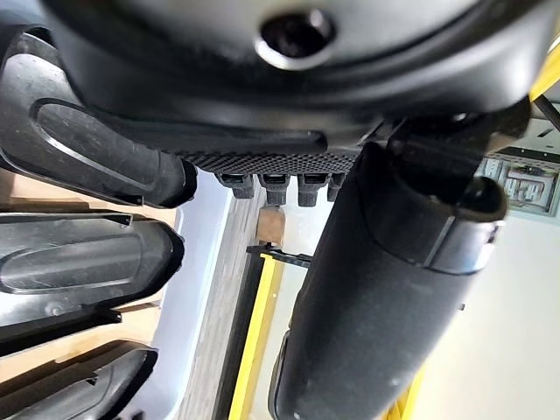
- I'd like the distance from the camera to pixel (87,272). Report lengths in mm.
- I'd say 318mm.
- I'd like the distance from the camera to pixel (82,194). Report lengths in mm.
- I'd say 296mm.
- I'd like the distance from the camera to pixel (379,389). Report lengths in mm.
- I'd say 83mm.
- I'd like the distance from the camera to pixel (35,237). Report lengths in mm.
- I'd say 252mm.
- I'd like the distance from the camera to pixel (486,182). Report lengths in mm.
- I'd say 62mm.
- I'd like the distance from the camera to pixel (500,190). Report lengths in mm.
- I'd say 61mm.
